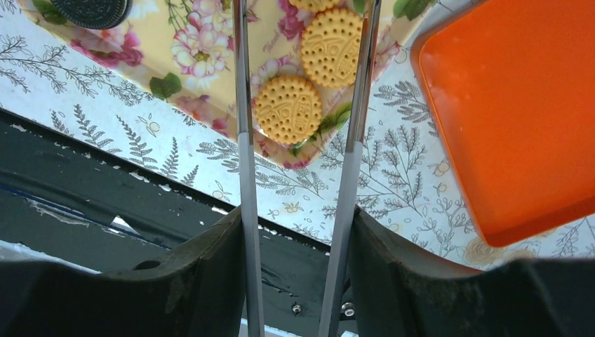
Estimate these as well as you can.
Does shifting the gripper rightward move it away from the flowered tray at 168,48?
Answer: yes
Measured from the gripper's fingertips, which is farther: the golden cookie at 288,108 or the black cookie at 104,17?
Answer: the black cookie
In the displayed image, does the flowered tray at 168,48 lie down or up relative to the golden cookie at 288,108?
Answer: up
